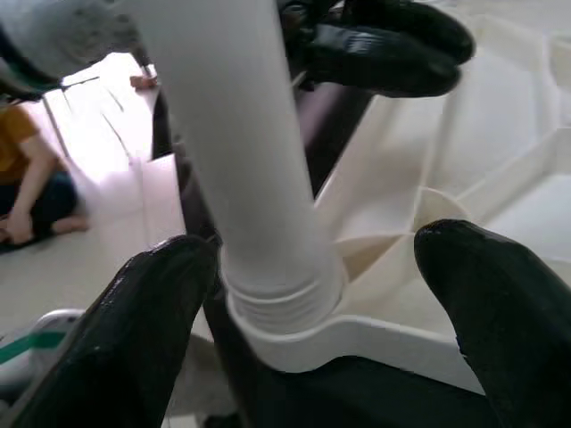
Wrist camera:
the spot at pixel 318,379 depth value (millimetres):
167
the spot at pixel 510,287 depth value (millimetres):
67
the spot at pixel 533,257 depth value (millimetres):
75
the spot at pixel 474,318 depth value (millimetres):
75
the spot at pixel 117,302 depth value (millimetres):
65
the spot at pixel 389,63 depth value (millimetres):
146
